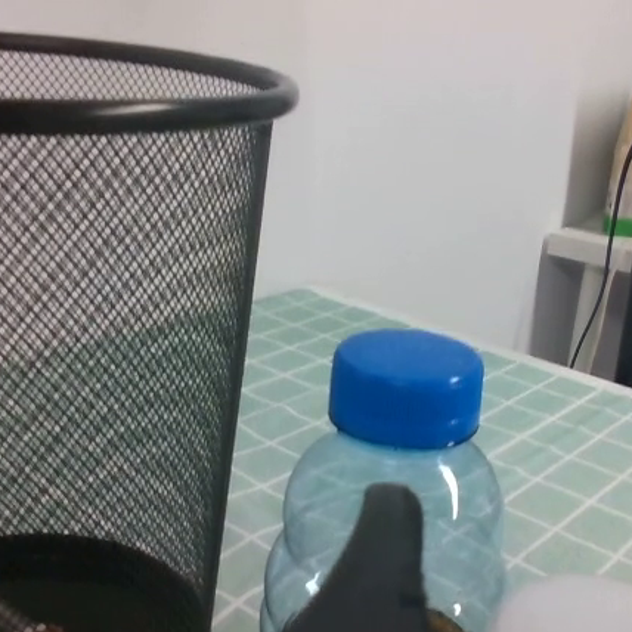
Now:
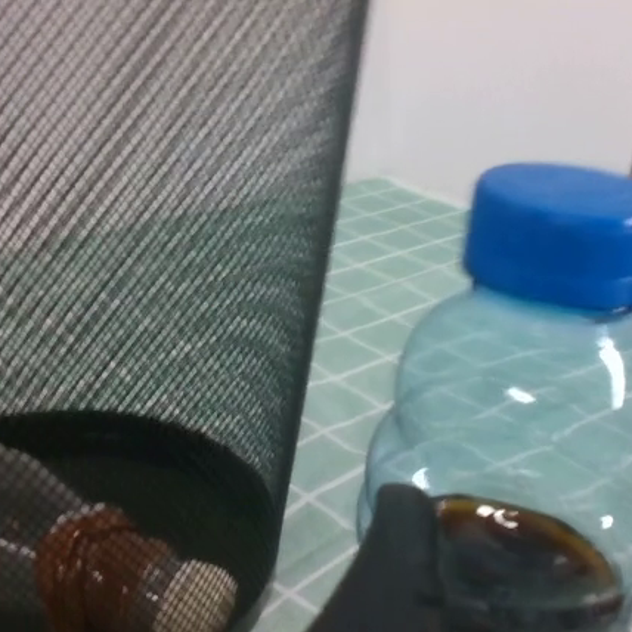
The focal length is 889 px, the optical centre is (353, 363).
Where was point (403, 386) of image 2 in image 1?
[288, 509]
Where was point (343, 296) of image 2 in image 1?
[269, 406]
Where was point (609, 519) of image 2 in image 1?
[458, 607]
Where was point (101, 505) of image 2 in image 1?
[42, 626]
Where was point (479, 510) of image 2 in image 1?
hidden
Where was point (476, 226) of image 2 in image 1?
[336, 388]
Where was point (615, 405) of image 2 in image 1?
[453, 516]
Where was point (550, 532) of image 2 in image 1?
hidden
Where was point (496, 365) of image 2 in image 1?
[361, 491]
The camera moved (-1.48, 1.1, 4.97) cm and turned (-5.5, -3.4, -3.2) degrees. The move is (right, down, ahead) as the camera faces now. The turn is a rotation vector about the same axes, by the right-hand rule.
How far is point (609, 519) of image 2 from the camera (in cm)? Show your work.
In image 1: (458, 607)
Lens distortion: small
With the camera's turn undone = (458, 607) rotated by (5.5, 3.4, 3.2) degrees = (498, 526)
Disparity in x = 498 - 609 = -111 px
Pixels from centre = 498 - 353 = 145 px
Depth = (focal length * move right - pixels from centre * move ahead) / disparity = (889 * (-1.48) - 145 * 4.97) / (-111) = (-1315.72 - 720.65) / (-111) = -2036.37 / (-111) = 18.3 cm
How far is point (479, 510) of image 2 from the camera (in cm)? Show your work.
In image 1: hidden, so can't triangulate
Depth ≈ 18.9 cm
